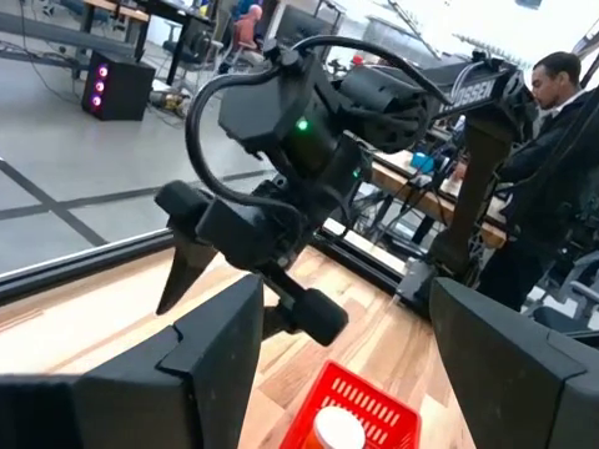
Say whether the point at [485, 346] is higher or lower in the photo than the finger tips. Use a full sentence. In the photo, the point at [485, 346] appears lower than the finger tips.
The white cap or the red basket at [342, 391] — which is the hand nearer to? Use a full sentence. Among the white cap and the red basket, the end effector's fingertips are closer to the white cap.
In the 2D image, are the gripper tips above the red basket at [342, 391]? Yes.
